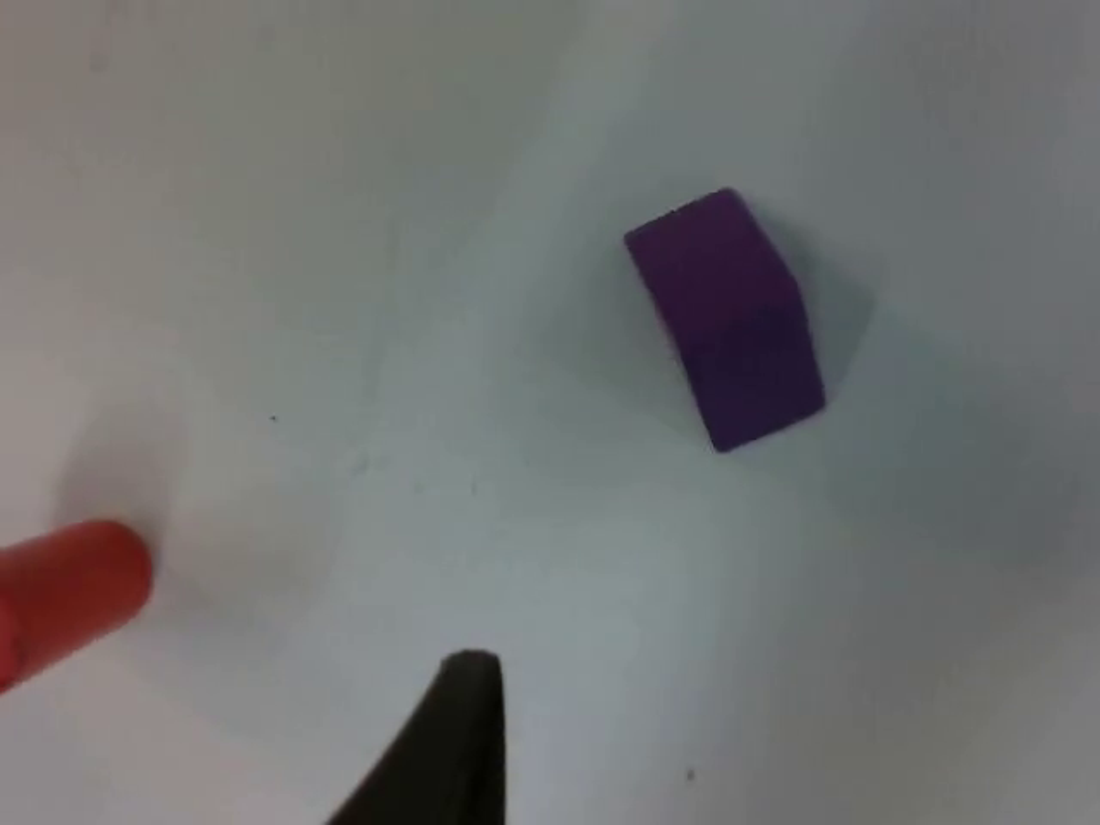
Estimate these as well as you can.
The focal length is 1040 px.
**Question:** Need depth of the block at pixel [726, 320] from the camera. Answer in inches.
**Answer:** Depth: 8.8 in.

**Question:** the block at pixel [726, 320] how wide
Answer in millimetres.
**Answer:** I'd put it at 29 mm.

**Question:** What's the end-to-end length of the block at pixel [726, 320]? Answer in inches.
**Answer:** I'd say 2.3 in.

